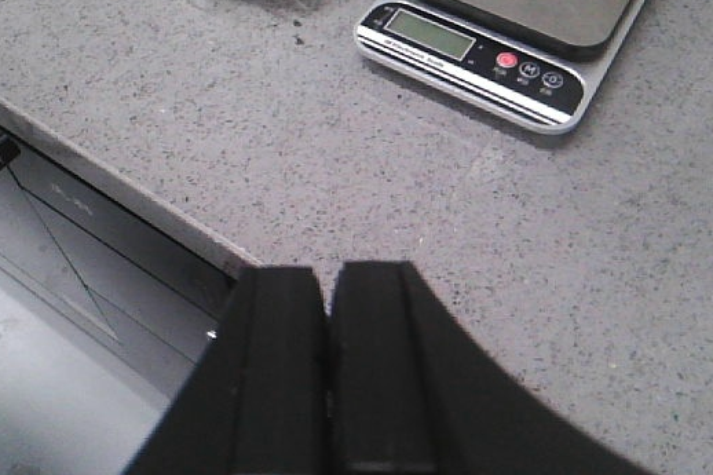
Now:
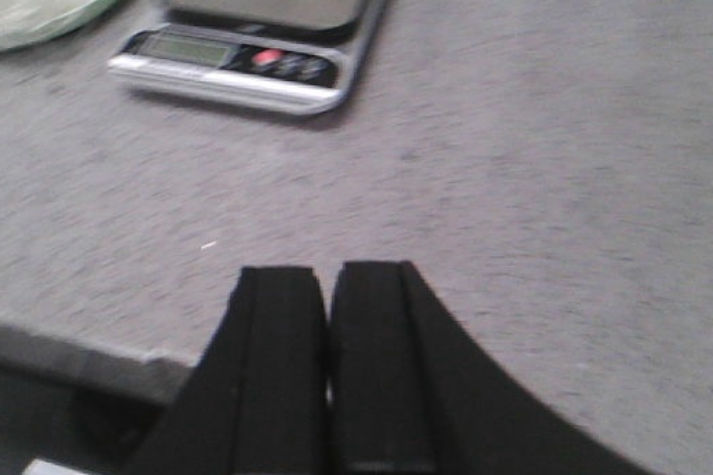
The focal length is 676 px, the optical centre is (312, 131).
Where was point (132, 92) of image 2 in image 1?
[370, 61]
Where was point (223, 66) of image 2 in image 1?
[463, 61]
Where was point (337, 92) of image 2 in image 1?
[573, 117]
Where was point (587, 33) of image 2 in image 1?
out of view
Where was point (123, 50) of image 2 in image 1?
[368, 20]
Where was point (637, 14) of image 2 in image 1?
out of view
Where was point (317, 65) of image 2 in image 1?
[555, 79]
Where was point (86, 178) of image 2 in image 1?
[318, 140]
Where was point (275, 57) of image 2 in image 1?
[515, 61]
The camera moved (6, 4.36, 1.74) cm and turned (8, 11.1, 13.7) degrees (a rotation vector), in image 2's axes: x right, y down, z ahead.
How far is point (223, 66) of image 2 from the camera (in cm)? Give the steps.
Same point in image 1: (463, 61)
Lens distortion: small
With the camera's turn undone = (463, 61) rotated by (-8, -11.1, -13.7) degrees = (321, 138)
Disparity in x = 321 - 223 = 98 px
Pixels from centre = 321 - 312 = 9 px
Depth = (focal length * move right - pixels from centre * move ahead) / disparity = (676 * 6 - 9 * 1.74) / 98 = (4056 - 15.66) / 98 = 4040.34 / 98 = 41.2 cm
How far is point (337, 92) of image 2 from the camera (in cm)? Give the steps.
Same point in image 1: (573, 117)
Lens distortion: small
With the camera's turn undone = (573, 117) rotated by (-8, -11.1, -13.7) degrees = (433, 166)
Disparity in x = 433 - 337 = 96 px
Pixels from centre = 433 - 312 = 121 px
Depth = (focal length * move right - pixels from centre * move ahead) / disparity = (676 * 6 - 121 * 1.74) / 96 = (4056 - 210.54) / 96 = 3845.46 / 96 = 40.1 cm
